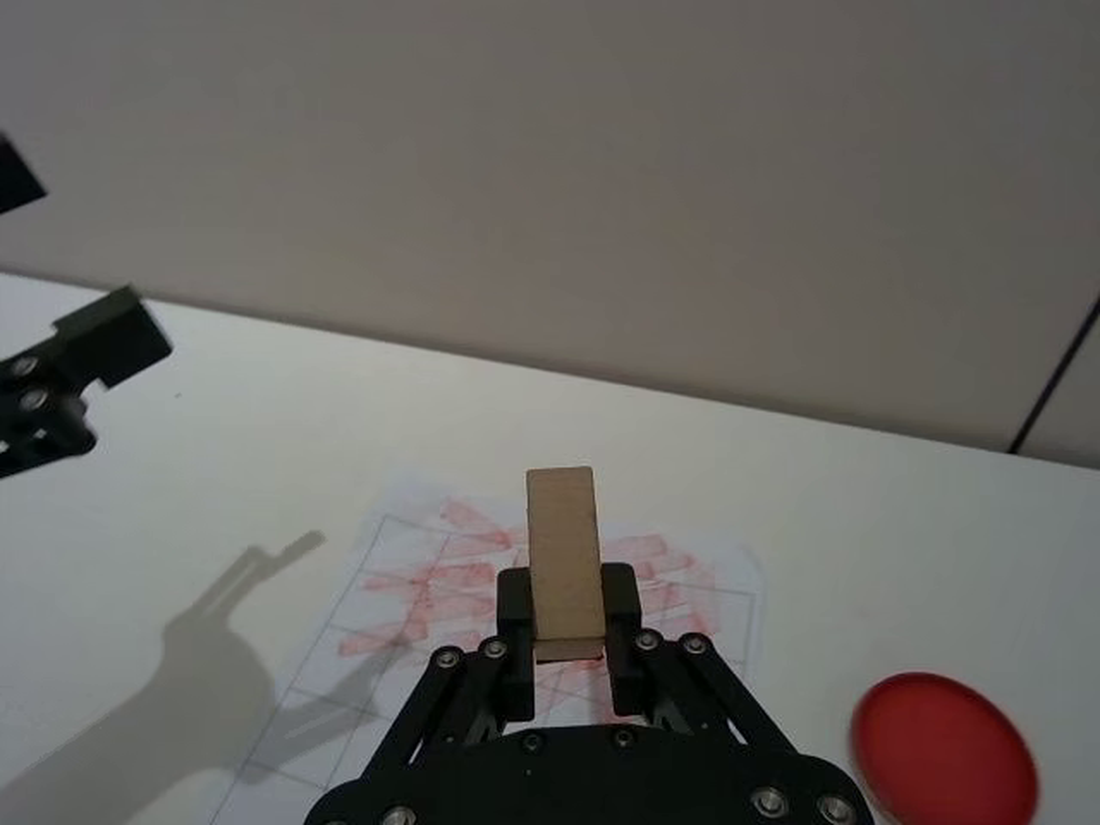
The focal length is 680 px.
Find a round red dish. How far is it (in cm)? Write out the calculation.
Position in the image: (941, 757)
Opposite edges: (855, 749), (1026, 749)
Size in the image = 1026 - 855 = 171 px
Actual size ≈ 6.9 cm
Distance from the camera = focal length * actual size / size in the image = 680 * 6.9 / 171 = 27.4 cm
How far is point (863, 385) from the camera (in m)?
0.401
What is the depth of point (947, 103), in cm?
30.5
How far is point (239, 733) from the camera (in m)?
0.298
